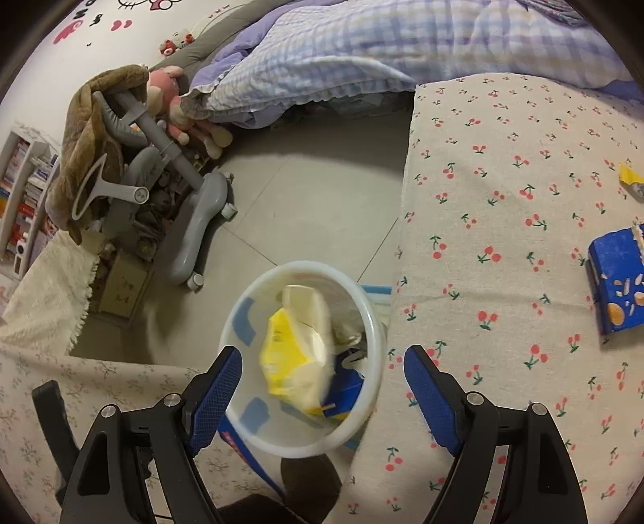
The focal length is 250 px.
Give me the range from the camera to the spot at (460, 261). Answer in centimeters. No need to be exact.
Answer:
Roughly 16 cm.
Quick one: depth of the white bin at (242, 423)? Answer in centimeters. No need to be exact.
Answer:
Its depth is about 21 cm.
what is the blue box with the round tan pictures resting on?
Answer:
the cherry-print cloth
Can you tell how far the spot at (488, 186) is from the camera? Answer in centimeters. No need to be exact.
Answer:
I'd say 15 cm.
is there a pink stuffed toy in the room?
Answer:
yes, there's a pink stuffed toy near the chair.
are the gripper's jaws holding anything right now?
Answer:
no, the jaws are open with nothing between them.
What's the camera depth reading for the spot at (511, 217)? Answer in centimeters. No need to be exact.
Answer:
14 cm or so.
